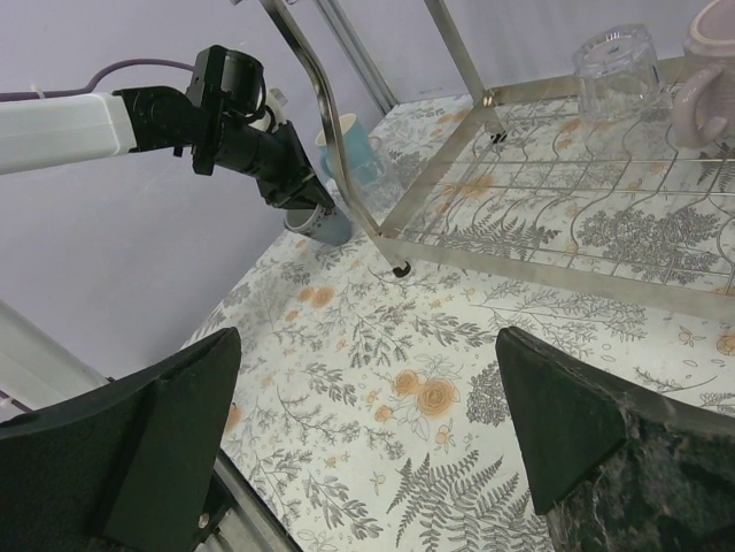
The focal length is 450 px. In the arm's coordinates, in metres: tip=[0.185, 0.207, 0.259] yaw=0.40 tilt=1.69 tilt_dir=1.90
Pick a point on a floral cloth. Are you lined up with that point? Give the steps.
Floral cloth: at (369, 431)
Spot straight below the gripper: (574, 551)
Error right in the image: about -0.159 m
Error up in the image: about 0.131 m
Image right, in the arm's axes = (cos(yaw), sin(yaw)) = (cos(0.40), sin(0.40)) = (0.921, 0.389)
Image up, in the arm's axes = (-sin(yaw), cos(yaw)) = (-0.389, 0.921)
Move = error right * image right + error up * image up = -0.159 * (0.921, 0.389) + 0.131 * (-0.389, 0.921) = (-0.197, 0.059) m
Target = tip + move = (0.185, 0.207) + (-0.197, 0.059) = (-0.012, 0.266) m
Length of the move = sqrt((-0.197)^2 + 0.059^2) = 0.206 m
Lined up (within 0.02 m)? 0.206 >= 0.02, so no
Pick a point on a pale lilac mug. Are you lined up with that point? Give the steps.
Pale lilac mug: at (708, 92)
Spot straight below the gripper: (574, 551)
Error right in the image: about 0.218 m
Error up in the image: about 0.264 m
Image right, in the arm's axes = (cos(yaw), sin(yaw)) = (cos(0.40), sin(0.40)) = (0.921, 0.389)
Image up, in the arm's axes = (-sin(yaw), cos(yaw)) = (-0.389, 0.921)
Move = error right * image right + error up * image up = 0.218 * (0.921, 0.389) + 0.264 * (-0.389, 0.921) = (0.098, 0.328) m
Target = tip + move = (0.185, 0.207) + (0.098, 0.328) = (0.283, 0.535) m
Length of the move = sqrt(0.098^2 + 0.328^2) = 0.342 m
Lined up (within 0.02 m)? 0.342 >= 0.02, so no
